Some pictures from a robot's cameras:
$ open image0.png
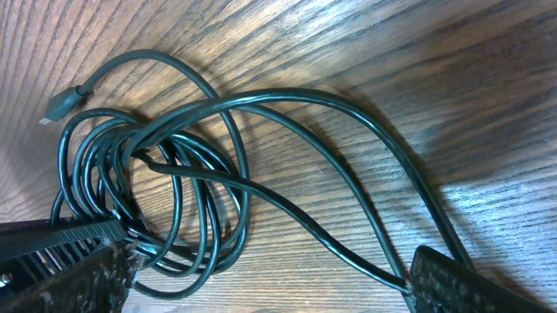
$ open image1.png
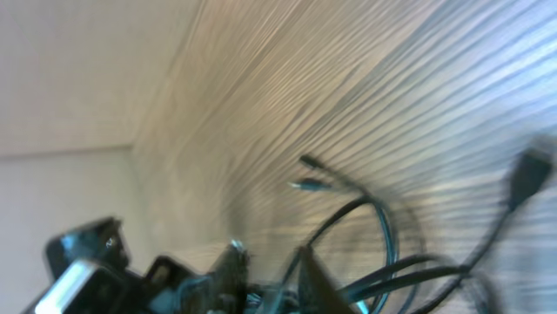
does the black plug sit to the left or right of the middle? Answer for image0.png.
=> left
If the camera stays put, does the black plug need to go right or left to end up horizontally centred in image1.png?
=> left
